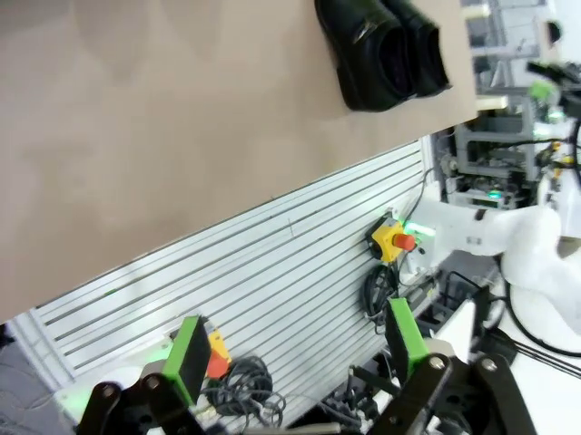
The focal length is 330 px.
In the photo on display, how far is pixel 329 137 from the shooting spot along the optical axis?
1.558 ft

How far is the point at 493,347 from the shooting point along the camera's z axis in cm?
232.3

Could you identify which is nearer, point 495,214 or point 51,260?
point 51,260

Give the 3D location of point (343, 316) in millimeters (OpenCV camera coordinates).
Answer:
(122, 232, 784)

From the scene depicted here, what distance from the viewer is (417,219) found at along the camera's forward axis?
2.707ft

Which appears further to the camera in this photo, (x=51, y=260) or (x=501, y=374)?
(x=51, y=260)

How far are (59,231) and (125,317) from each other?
0.24 metres

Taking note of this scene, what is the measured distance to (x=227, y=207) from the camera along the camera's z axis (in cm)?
39.5

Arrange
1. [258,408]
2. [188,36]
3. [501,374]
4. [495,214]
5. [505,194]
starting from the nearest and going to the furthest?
[501,374] < [188,36] < [258,408] < [495,214] < [505,194]

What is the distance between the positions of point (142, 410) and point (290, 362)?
66.5cm

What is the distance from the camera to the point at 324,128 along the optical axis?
1.527 ft

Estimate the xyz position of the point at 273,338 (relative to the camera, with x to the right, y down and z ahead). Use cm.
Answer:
(-4.2, 24.3, 66.2)

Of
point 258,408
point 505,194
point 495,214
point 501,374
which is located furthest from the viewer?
point 505,194

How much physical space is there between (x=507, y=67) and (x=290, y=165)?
3263 millimetres

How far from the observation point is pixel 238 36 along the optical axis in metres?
0.36

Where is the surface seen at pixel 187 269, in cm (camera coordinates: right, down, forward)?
(-17.5, 7.7, 52.1)

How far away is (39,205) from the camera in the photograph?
26.0cm

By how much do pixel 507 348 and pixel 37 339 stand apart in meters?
3.06

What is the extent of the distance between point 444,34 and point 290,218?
1.868 feet

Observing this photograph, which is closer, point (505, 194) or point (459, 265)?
point (505, 194)

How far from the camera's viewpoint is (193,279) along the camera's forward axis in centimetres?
53.2

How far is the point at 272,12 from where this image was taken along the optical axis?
37.6 cm

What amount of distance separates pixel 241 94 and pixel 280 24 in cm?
11.9
